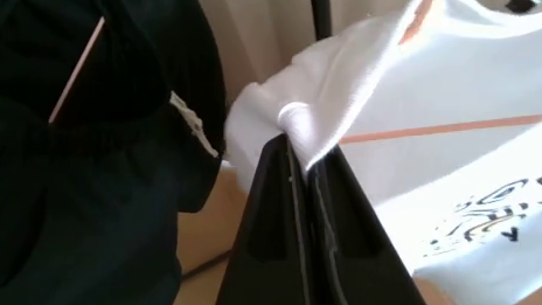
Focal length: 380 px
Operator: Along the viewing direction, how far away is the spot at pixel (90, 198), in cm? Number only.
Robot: 32.2
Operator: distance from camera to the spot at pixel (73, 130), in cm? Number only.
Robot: 28.7
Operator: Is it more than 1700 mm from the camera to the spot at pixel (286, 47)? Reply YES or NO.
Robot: NO
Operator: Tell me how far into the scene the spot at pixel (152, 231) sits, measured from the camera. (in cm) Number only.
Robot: 45.2
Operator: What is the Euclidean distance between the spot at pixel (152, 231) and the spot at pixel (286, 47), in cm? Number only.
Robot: 75.4
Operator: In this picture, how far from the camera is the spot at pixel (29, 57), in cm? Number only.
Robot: 32.2
